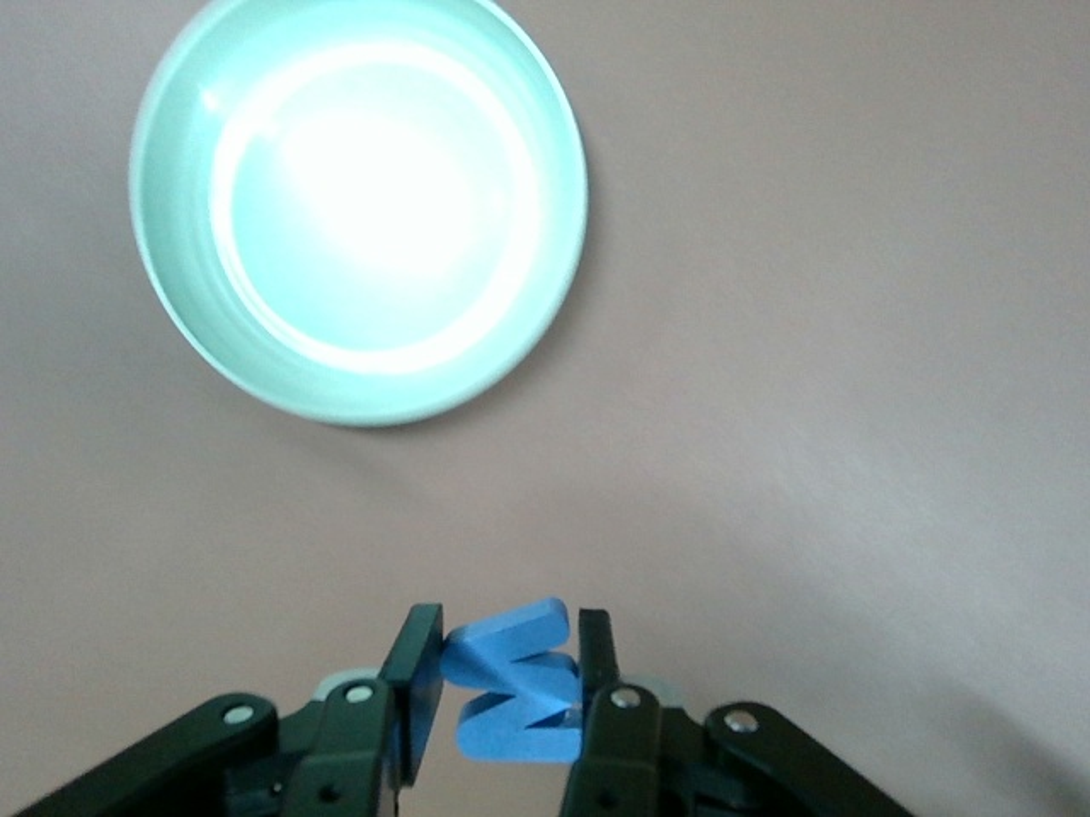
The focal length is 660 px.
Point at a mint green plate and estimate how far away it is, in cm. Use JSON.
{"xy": [358, 179], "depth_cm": 30.5}
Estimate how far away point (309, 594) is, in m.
0.326
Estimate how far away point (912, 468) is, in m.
0.317
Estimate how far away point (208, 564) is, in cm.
32.6
